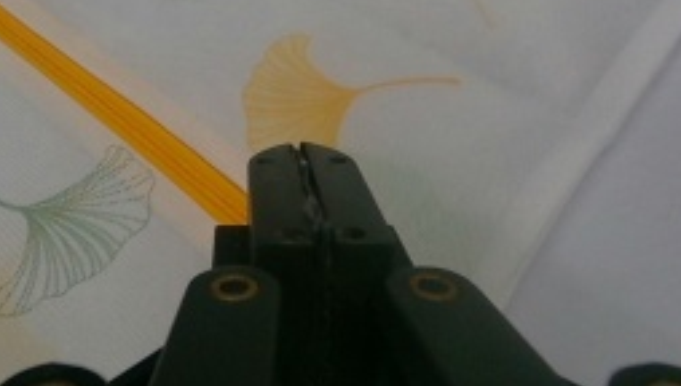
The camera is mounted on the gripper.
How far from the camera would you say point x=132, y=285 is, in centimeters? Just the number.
14.6

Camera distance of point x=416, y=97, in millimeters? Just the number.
171

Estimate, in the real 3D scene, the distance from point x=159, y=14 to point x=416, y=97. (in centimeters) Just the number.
9.2

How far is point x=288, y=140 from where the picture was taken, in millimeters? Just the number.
165

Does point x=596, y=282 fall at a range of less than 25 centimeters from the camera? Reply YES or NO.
YES

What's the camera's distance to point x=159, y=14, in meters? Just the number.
0.190

